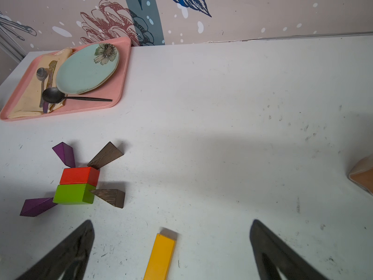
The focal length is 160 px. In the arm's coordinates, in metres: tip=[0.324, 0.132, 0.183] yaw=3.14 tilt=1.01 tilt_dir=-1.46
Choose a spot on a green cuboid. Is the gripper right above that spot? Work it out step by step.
Green cuboid: at (74, 194)
Going straight down, the gripper lands at: (192, 234)
Error right in the image ≈ -0.203 m
Error up in the image ≈ 0.057 m
Image right, in the arm's axes = (cos(yaw), sin(yaw)) = (cos(3.14), sin(3.14)) = (-1.000, 0.002)
Image up, in the arm's axes = (-sin(yaw), cos(yaw)) = (-0.002, -1.000)
Move = error right · image right + error up · image up = -0.203 · (-1.000, 0.002) + 0.057 · (-0.002, -1.000) = (0.203, -0.057) m
New position = tip + move = (0.324, 0.132) + (0.203, -0.057) = (0.527, 0.075) m
Distance to move = √(0.203² + (-0.057)²) = 0.211 m
Lined up (within 0.02 m)? 0.211 ≥ 0.02, so no
